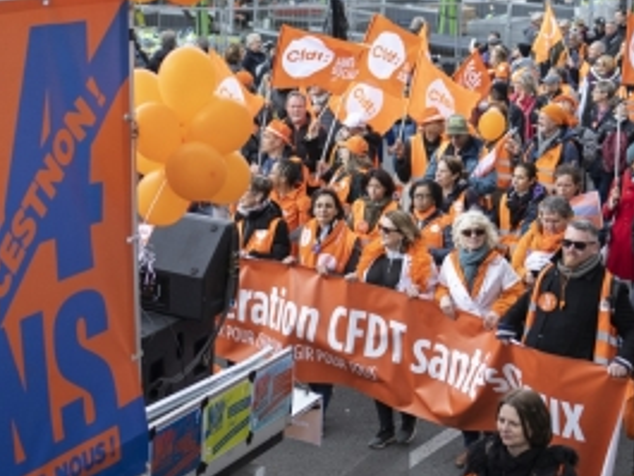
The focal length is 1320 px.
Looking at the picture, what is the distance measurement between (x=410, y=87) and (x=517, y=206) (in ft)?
8.97

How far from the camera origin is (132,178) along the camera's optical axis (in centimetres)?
513

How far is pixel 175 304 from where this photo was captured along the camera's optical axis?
6754 millimetres

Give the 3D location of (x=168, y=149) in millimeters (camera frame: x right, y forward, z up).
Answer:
(-642, 5698, 383)

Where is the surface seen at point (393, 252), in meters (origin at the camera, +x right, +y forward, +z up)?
(0.49, 8.47, -0.09)

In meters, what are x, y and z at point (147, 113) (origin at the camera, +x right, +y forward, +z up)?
(-0.72, 5.61, 0.53)

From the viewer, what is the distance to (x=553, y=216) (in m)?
7.98

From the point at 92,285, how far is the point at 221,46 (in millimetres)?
18389

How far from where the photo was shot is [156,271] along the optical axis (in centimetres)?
679

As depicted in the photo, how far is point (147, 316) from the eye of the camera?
6.68 meters

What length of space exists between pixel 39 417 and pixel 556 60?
1627cm

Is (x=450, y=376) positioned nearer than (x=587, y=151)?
Yes

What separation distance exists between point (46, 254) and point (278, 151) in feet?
23.1

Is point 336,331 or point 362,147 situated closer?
point 336,331

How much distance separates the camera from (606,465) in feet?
23.5

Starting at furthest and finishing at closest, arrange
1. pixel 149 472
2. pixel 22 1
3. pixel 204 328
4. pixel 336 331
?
1. pixel 336 331
2. pixel 204 328
3. pixel 149 472
4. pixel 22 1

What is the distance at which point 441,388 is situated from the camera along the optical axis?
791cm

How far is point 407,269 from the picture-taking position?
835 centimetres

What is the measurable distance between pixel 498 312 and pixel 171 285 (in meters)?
2.26

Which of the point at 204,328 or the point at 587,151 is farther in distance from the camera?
the point at 587,151

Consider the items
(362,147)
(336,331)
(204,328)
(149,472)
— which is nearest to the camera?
(149,472)

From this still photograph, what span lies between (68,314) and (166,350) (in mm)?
1759

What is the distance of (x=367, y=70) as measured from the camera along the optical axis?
12.7 m
